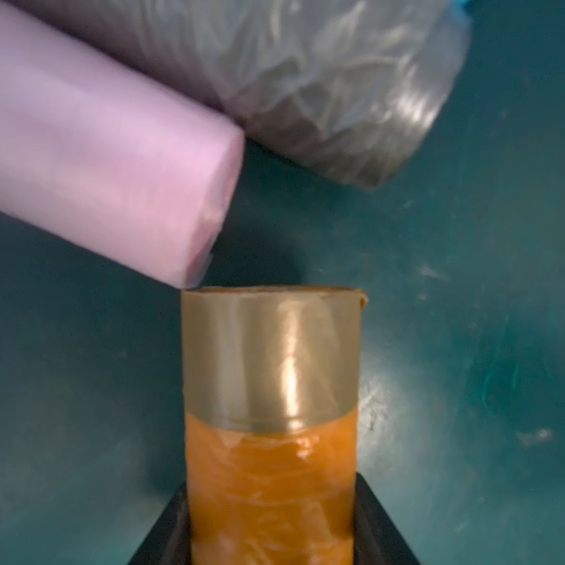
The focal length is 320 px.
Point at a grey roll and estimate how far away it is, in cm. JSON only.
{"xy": [333, 77], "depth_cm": 6.0}
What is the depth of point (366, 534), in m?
0.07
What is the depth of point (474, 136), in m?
0.10
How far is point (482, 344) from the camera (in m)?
0.11
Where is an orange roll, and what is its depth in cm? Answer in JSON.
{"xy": [248, 520], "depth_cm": 6.9}
